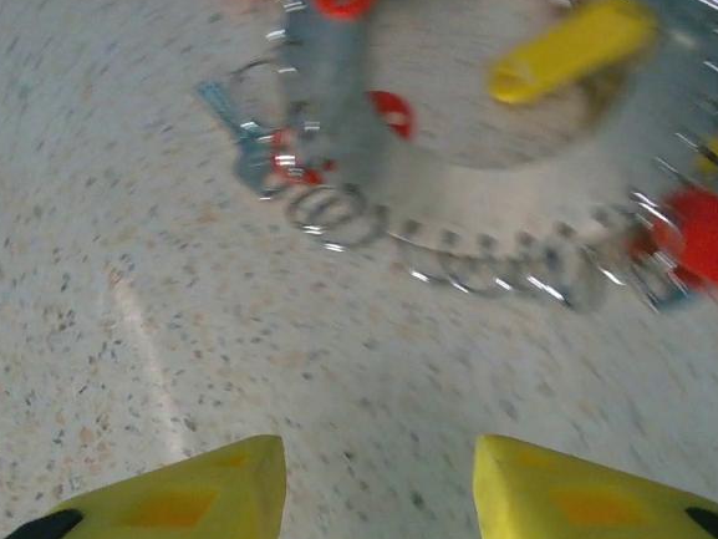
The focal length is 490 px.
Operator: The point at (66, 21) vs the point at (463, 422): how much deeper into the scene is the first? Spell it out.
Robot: Two inches.
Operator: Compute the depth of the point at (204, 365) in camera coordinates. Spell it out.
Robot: Six inches.
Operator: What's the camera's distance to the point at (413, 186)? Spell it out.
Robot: Six inches.
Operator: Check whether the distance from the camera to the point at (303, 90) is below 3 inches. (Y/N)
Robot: N.
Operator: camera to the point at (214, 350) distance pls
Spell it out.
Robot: Six inches.
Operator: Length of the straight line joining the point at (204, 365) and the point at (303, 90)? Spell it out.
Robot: Four inches.
